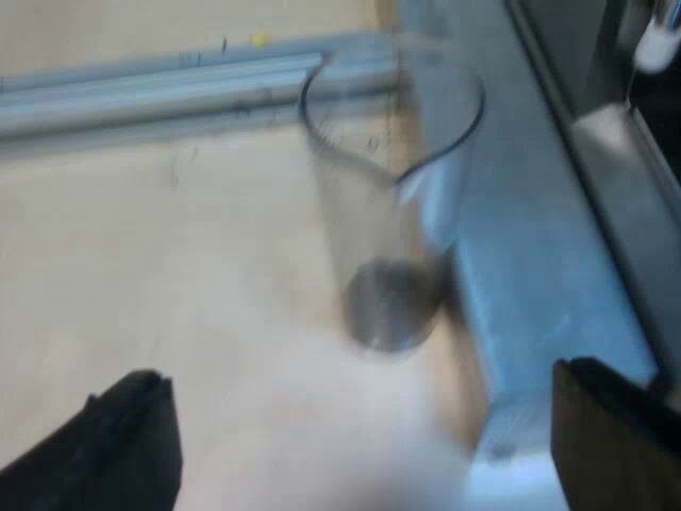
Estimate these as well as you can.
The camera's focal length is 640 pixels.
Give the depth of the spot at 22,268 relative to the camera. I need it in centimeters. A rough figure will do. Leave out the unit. 29
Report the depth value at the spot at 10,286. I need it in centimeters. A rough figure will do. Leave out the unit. 29
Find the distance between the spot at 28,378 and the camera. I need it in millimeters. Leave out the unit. 262
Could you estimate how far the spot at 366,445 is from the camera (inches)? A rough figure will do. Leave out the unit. 9
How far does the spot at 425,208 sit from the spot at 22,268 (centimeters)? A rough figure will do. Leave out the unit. 20
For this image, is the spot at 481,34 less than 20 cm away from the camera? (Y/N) N
